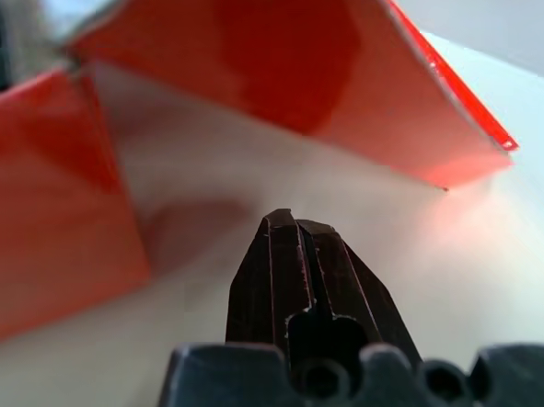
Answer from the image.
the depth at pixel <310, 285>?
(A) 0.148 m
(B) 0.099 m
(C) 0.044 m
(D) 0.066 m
(D)
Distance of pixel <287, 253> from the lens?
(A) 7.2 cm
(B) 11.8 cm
(A)
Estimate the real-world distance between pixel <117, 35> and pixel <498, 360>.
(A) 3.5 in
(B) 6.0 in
(A)
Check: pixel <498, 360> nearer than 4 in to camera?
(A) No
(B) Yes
(B)
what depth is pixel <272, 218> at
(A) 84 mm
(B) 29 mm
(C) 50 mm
(A)
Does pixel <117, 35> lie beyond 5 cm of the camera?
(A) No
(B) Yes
(B)
